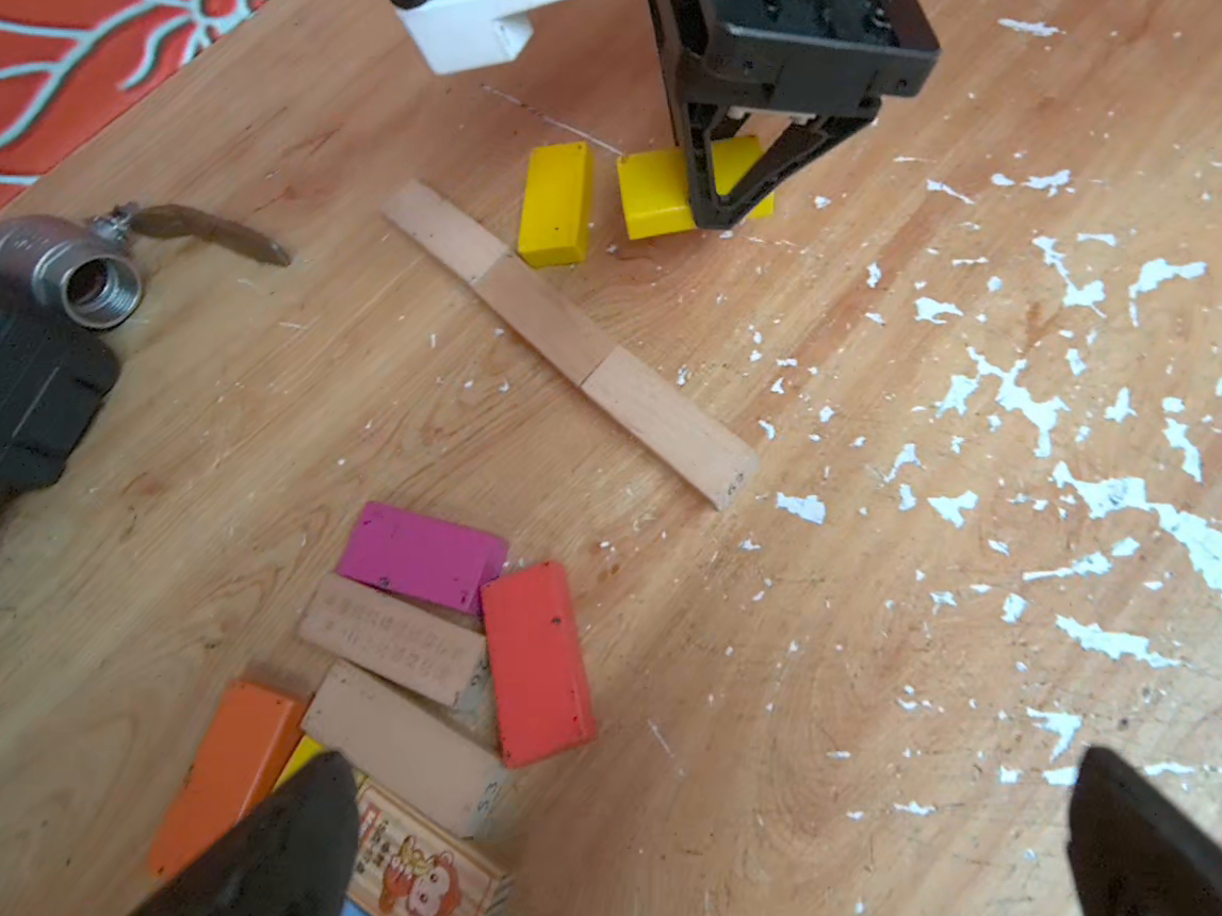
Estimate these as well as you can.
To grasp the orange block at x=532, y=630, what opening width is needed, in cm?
3 centimetres
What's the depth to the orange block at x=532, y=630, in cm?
26 centimetres
